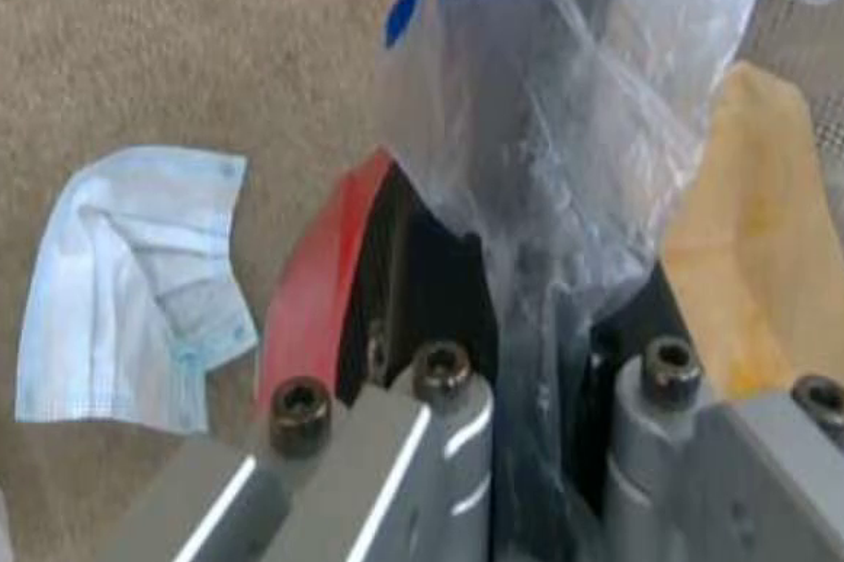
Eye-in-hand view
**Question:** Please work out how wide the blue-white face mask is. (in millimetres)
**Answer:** 102 mm.

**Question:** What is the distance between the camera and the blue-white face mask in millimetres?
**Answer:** 354 mm.

